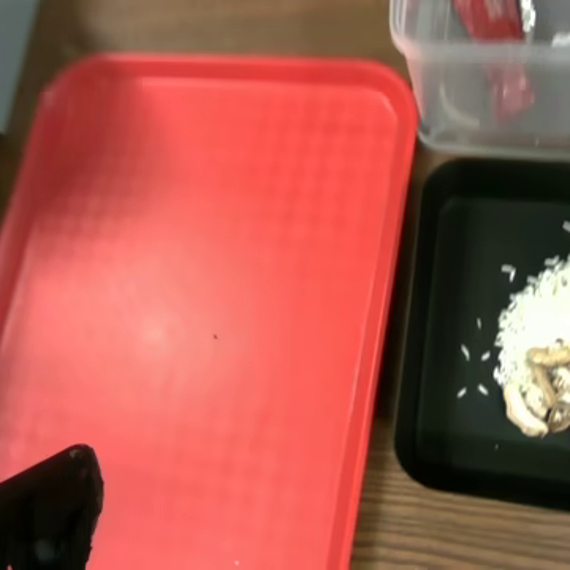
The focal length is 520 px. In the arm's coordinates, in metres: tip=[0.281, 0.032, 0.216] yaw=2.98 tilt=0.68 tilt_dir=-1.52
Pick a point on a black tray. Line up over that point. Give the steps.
Black tray: pixel (480, 428)
Going straight down, the gripper lands at: (409, 427)
Gap right in the picture ≈ 0.042 m
Gap up in the picture ≈ 0.000 m
Picture right, in the arm's axes = (cos(yaw), sin(yaw)) = (cos(2.98), sin(2.98)) = (-0.987, 0.161)
Picture up, in the arm's axes = (-sin(yaw), cos(yaw)) = (-0.161, -0.987)
Move = gap right * picture right + gap up * picture up = 0.042 * (-0.987, 0.161) + 0.000 * (-0.161, -0.987) = (-0.041, 0.007) m
Target = tip + move = (0.281, 0.032) + (-0.041, 0.007) = (0.240, 0.039) m
Length of the move = sqrt((-0.041)^2 + 0.007^2) = 0.042 m
Already lined up (within 0.02 m)? 0.042 >= 0.02, so no
